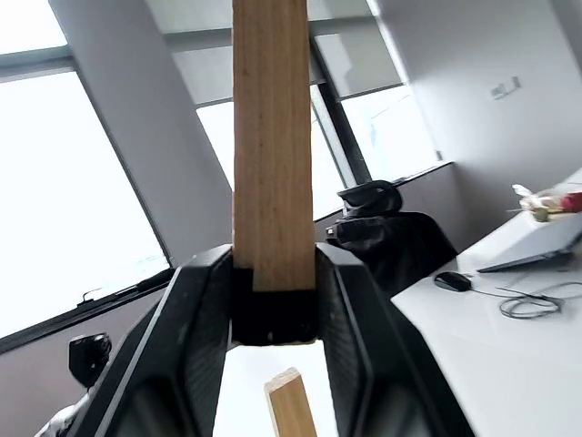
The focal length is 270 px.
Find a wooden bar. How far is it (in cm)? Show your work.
Location: (274, 204)
Edges: (234, 145), (309, 145)
Size in pixels = 309 - 234 = 75 px
Actual size: about 2.5 cm
Depth = focal length * actual size / size in pixels = 270 * 2.5 / 75 = 9.0 cm
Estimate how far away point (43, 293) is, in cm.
130.8
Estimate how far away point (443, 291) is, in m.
0.760
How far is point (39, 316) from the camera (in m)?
1.297
